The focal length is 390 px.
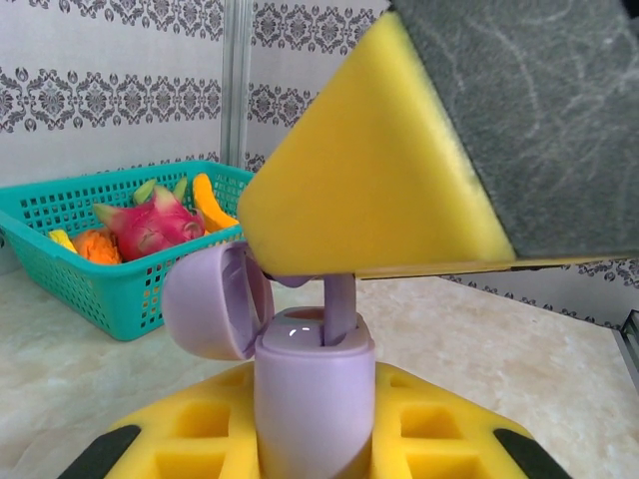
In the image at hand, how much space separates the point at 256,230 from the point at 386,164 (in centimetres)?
2.6

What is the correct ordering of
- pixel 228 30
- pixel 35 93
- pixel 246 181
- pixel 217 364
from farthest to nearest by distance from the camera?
pixel 228 30 > pixel 246 181 > pixel 35 93 > pixel 217 364

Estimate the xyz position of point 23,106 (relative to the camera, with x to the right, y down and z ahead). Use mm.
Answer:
(-335, -158, 450)

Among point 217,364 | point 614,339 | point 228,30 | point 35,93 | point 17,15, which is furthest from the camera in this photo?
point 228,30

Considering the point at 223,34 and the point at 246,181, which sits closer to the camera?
the point at 246,181

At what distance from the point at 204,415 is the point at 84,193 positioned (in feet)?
1.791

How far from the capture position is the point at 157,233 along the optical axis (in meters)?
0.443

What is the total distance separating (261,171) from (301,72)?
2.279ft

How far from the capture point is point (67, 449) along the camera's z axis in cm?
28.2

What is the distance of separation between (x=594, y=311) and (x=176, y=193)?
664mm

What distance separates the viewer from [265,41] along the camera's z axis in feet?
2.311

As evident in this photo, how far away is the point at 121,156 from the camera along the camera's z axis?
0.585 m

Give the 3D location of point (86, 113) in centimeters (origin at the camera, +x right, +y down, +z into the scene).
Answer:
(-30.2, -17.3, 51.8)

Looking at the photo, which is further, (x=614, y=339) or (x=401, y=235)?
(x=614, y=339)

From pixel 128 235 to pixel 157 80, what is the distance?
11.31 inches

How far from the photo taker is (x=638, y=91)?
49 mm

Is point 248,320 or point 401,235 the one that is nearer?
point 401,235

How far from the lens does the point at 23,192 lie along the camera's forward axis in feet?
1.511

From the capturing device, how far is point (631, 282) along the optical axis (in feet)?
1.863

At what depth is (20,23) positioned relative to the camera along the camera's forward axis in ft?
1.399

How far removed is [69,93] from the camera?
491 mm

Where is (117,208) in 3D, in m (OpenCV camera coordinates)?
(-0.232, -0.041, 0.463)

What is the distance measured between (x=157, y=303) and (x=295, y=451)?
1.212 ft
